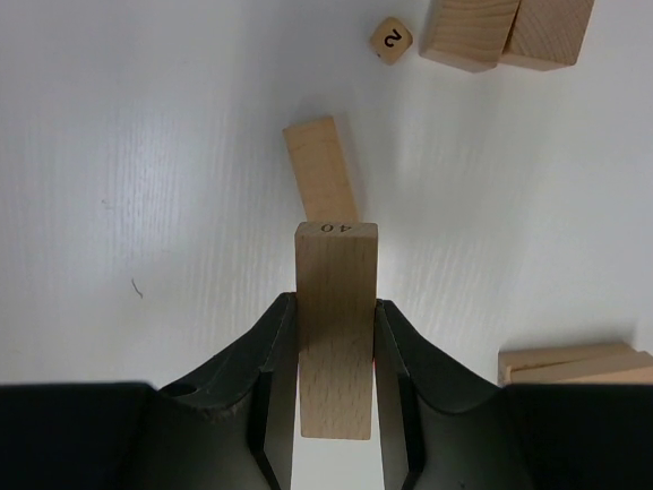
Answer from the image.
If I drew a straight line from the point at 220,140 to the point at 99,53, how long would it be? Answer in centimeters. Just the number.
6.8
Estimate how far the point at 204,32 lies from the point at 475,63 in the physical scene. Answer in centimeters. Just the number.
12.4
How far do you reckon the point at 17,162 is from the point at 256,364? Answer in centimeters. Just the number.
20.7
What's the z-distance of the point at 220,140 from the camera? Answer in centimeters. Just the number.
22.3
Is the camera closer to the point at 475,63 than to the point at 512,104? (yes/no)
yes
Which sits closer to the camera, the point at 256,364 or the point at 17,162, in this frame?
point at 256,364
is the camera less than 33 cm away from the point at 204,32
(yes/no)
yes
